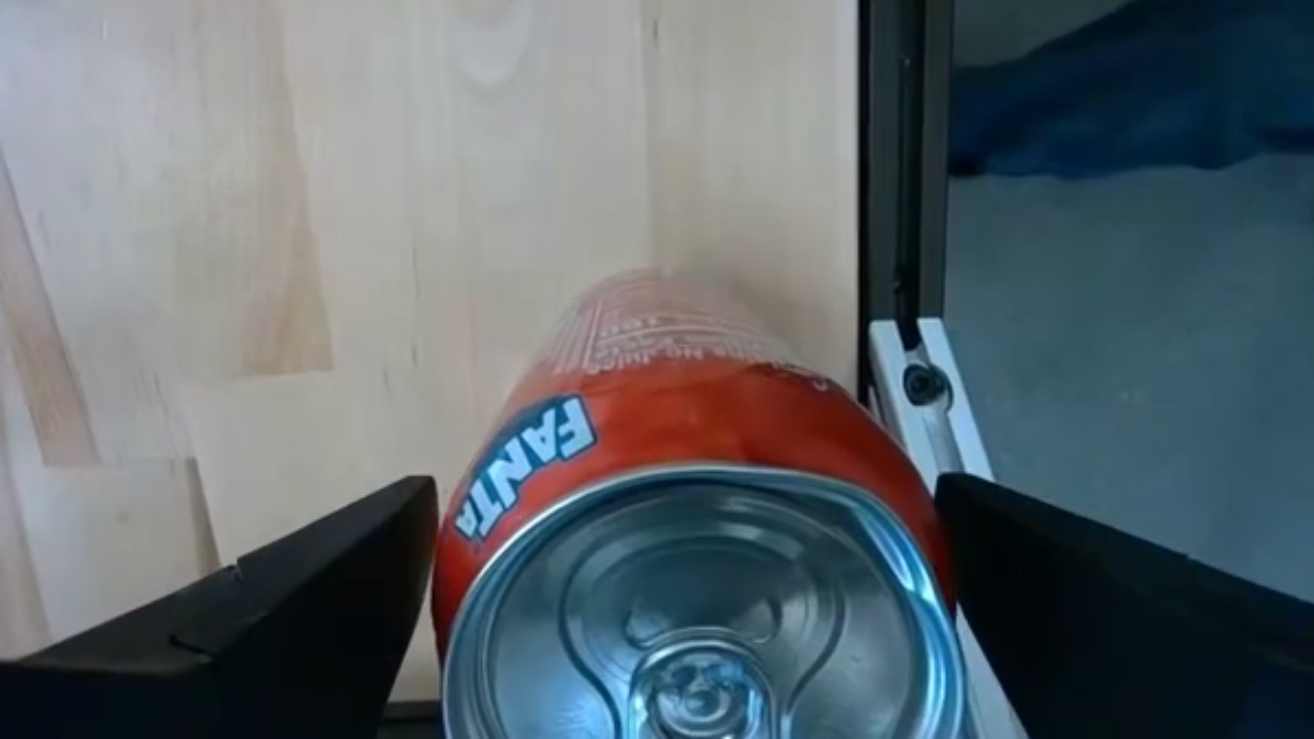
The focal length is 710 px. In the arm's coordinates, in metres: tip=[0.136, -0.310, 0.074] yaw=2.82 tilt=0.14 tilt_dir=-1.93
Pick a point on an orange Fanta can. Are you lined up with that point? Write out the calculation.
Orange Fanta can: at (667, 426)
Spot straight below the gripper: (693, 508)
Error right in the picture ≈ -0.006 m
Error up in the picture ≈ 0.022 m
Picture right, in the arm's axes = (cos(yaw), sin(yaw)) = (cos(2.82), sin(2.82)) = (-0.949, 0.316)
Picture up, in the arm's axes = (-sin(yaw), cos(yaw)) = (-0.316, -0.949)
Move = error right * picture right + error up * picture up = -0.006 * (-0.949, 0.316) + 0.022 * (-0.316, -0.949) = (-0.001, -0.023) m
New position = tip + move = (0.136, -0.310) + (-0.001, -0.023) = (0.135, -0.333) m
Distance to move = sqrt((-0.001)^2 + (-0.023)^2) = 0.023 m
Lined up (within 0.02 m)? 0.023 >= 0.02, so no
